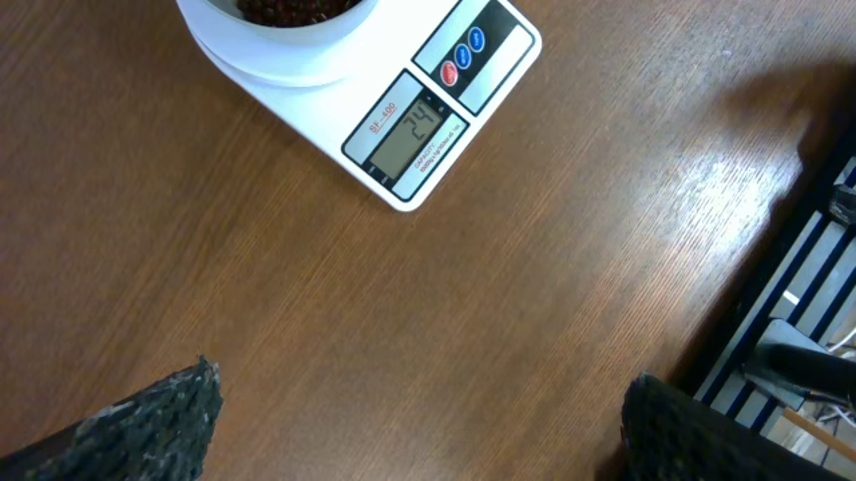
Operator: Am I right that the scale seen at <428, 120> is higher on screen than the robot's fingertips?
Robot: yes
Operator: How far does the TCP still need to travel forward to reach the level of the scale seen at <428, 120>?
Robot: 21.8 centimetres
